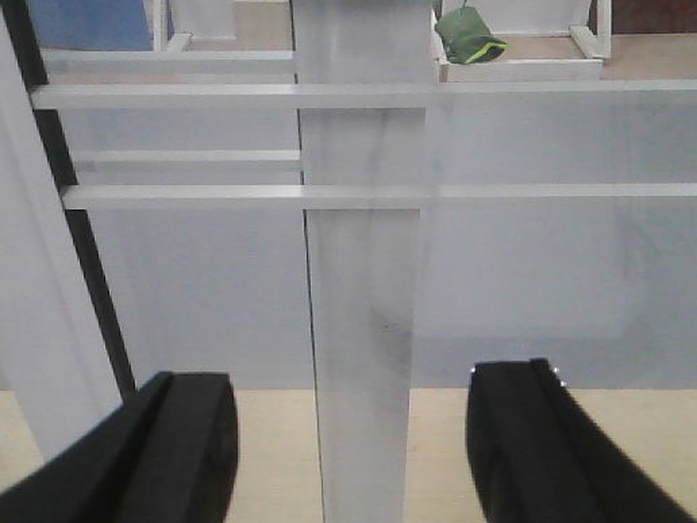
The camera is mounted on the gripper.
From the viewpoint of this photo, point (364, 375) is five hundred seventy-two millimetres away.
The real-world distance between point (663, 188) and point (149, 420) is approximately three hundred sixty-four millimetres.
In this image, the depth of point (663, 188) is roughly three hundred ninety-one millimetres.
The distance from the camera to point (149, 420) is one hundred five millimetres.
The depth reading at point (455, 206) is four hundred fifty-two millimetres.
